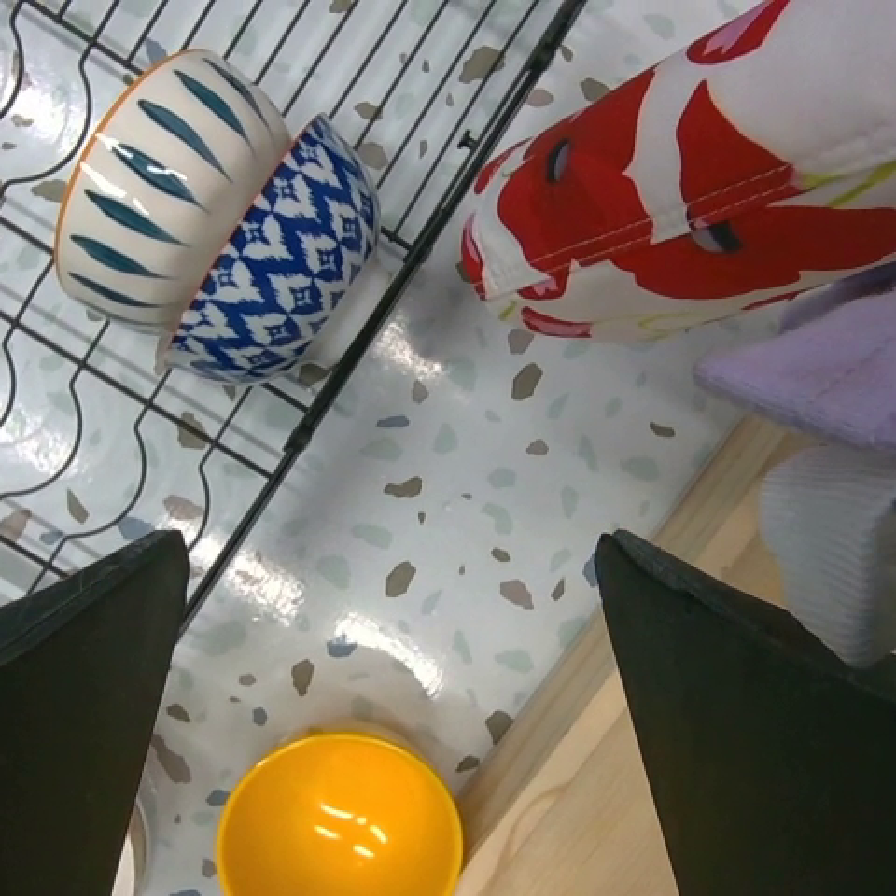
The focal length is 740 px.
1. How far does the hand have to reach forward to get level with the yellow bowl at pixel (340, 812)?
about 0.015 meters
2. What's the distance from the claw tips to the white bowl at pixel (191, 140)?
about 0.171 meters
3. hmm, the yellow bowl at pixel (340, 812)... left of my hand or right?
left
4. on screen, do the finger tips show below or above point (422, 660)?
above
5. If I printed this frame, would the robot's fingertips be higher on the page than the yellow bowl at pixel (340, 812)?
yes
